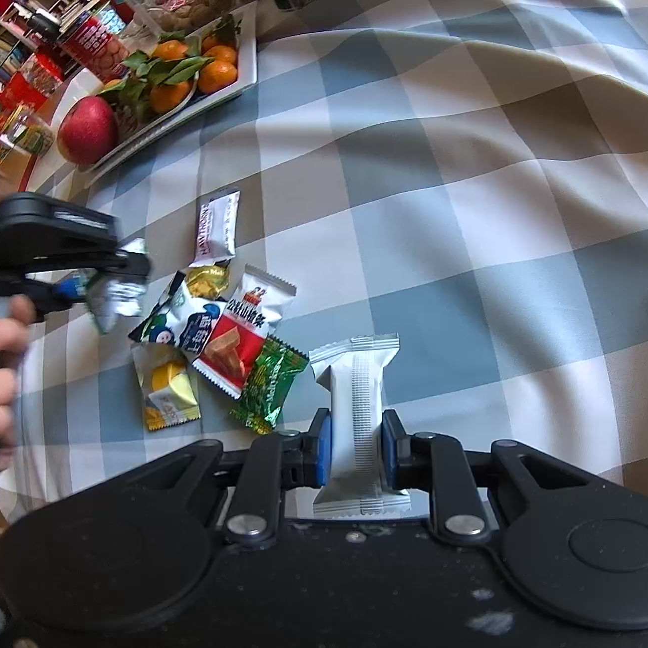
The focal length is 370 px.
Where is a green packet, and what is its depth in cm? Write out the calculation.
Position in the image: (277, 365)
Opposite edges: (248, 376), (286, 395)
Apparent size = √((286 - 248)² + (395 - 376)²) = 42 px
Actual size ≈ 2.5 cm
Depth = focal length · actual size / apparent size = 370 · 2.5 / 42 = 22.0 cm
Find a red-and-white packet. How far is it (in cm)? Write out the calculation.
Position in the image: (254, 309)
Opposite edges: (214, 382), (273, 275)
Apparent size = √((273 - 214)² + (382 - 275)²) = 122 px
Actual size ≈ 7.8 cm
Depth = focal length · actual size / apparent size = 370 · 7.8 / 122 = 23.7 cm
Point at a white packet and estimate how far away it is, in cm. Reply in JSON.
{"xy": [219, 212], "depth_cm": 25.2}
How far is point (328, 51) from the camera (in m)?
0.279
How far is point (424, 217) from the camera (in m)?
0.219
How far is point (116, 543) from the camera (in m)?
0.043
